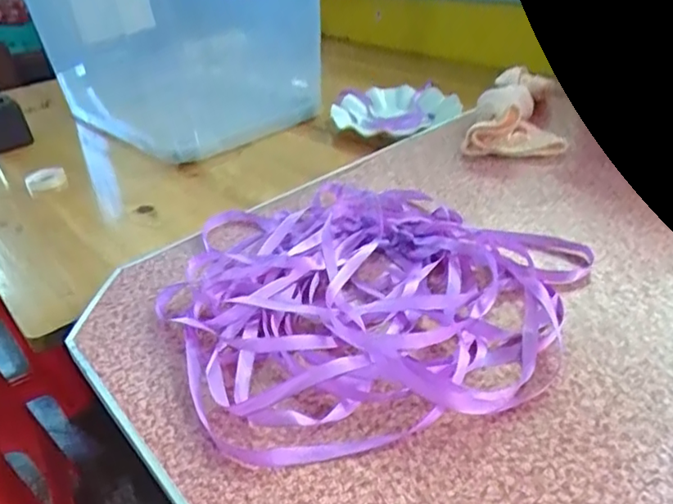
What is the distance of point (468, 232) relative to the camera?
45.2 cm

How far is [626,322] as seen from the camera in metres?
0.381

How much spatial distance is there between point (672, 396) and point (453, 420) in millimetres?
129

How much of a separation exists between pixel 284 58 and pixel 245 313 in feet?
2.928

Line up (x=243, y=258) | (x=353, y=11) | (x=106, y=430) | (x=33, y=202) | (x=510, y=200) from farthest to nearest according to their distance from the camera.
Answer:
(x=106, y=430), (x=353, y=11), (x=33, y=202), (x=510, y=200), (x=243, y=258)

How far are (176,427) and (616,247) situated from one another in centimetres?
35.9

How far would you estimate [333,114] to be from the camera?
785 mm

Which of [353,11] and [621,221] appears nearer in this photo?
[621,221]

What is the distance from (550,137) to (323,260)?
1.084ft

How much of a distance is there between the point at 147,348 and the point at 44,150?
58.7 centimetres

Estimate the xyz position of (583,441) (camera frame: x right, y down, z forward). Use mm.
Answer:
(136, 104, 307)

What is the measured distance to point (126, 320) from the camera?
0.430 metres

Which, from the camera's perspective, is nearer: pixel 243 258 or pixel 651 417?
pixel 651 417

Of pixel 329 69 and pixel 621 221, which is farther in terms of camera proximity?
pixel 329 69

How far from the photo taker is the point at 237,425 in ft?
1.101

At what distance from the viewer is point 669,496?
0.911 feet

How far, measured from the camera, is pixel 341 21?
1.112 m

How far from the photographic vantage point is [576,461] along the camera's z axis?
0.298 meters

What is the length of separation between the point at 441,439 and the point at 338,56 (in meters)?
0.949

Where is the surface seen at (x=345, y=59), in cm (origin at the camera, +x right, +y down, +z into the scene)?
(1.7, -39.2, 113.5)

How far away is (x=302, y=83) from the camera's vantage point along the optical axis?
4.124 ft

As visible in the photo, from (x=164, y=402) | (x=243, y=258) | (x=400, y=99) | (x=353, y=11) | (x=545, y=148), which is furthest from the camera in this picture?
(x=353, y=11)

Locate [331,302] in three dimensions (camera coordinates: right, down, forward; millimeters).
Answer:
(-3, 37, 410)
